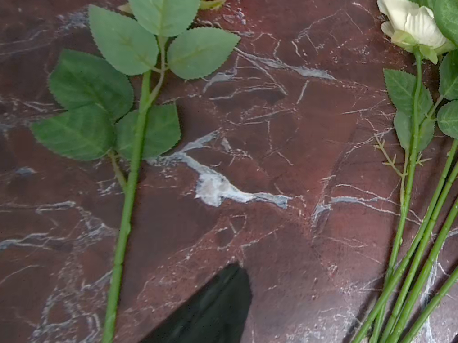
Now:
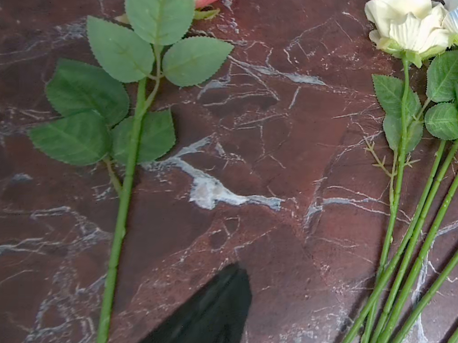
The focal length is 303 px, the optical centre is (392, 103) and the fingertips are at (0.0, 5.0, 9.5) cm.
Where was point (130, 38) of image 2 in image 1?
[133, 28]
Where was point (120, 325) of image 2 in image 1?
[126, 322]
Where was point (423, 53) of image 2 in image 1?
[437, 48]
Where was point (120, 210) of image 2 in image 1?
[125, 206]
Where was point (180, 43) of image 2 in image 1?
[185, 34]
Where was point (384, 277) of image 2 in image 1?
[393, 278]
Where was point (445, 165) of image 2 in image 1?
[457, 164]
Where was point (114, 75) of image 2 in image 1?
[118, 67]
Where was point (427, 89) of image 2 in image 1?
[440, 85]
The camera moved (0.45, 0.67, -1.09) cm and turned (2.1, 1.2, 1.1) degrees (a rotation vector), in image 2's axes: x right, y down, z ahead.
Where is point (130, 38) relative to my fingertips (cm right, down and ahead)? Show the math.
Match in image 1: (133, 28)
Lens distortion: small
Without the rotation = (133, 28) rotated by (-2.1, -1.2, -1.1) degrees = (123, 43)
Shift in x = 123 - 130 = -7 px, too small to triangulate
Estimated depth ≈ 22.3 cm
Right of the camera ≈ -19.3 cm
Down from the camera ≈ -4.5 cm
Offset = (right, down, depth) - fingertips = (-19.3, -4.5, 22.3) - (0.0, 5.0, 9.5) = (-19.3, -9.5, 12.8) cm
Between the fingers? no
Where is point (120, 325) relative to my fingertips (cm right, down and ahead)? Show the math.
Match in image 1: (126, 322)
Lens distortion: small
Without the rotation = (126, 322) rotated by (-2.1, -1.2, -1.1) degrees = (111, 349)
Shift in y = 349 - 325 = 24 px
Pixels from centre = 349 - 103 = 246 px
Depth = (focal length × move down - pixels from centre × move ahead) / shift = (303 × 0.67 - 246 × (-1.09)) / 24 = (203.01 - (-268.14)) / 24 = 471.15 / 24 = 19.6 cm
Right of the camera ≈ -17.7 cm
Down from the camera ≈ 13.5 cm
Offset = (right, down, depth) - fingertips = (-17.7, 13.5, 19.6) - (0.0, 5.0, 9.5) = (-17.7, 8.5, 10.1) cm
Between the fingers? no
